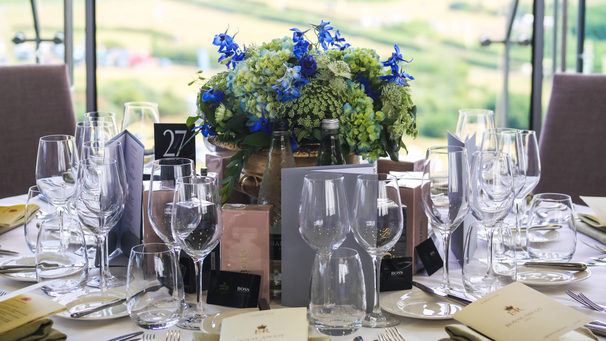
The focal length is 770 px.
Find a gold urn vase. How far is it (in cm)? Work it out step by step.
Pixel: (261, 159)
Endpoints: (210, 143), (358, 155)
Size in pixels = √((358 - 210)² + (155 - 143)²) = 148 px
Real size ≈ 25.1 cm
Depth = focal length · real size / size in pixels = 770 · 25.1 / 148 = 130.6 cm
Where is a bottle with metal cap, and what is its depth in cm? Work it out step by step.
Pixel: (275, 194)
Endpoints: (274, 293), (279, 119)
Size in pixels = √((279 - 274)² + (293 - 119)²) = 174 px
Real size ≈ 27.6 cm
Depth = focal length · real size / size in pixels = 770 · 27.6 / 174 = 122.1 cm
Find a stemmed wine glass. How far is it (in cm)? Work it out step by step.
Pixel: (166, 199)
Endpoints: (166, 159), (184, 315)
Size in pixels = √((184 - 166)² + (315 - 159)²) = 157 px
Real size ≈ 22.3 cm
Depth = focal length · real size / size in pixels = 770 · 22.3 / 157 = 109.4 cm
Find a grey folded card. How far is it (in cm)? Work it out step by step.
Pixel: (299, 246)
Endpoints: (303, 306), (320, 167)
Size in pixels = √((320 - 303)² + (306 - 167)²) = 140 px
Real size ≈ 20.0 cm
Depth = focal length · real size / size in pixels = 770 · 20.0 / 140 = 110.0 cm
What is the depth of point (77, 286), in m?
1.156
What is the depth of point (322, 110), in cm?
120.9
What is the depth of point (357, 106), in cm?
124.3
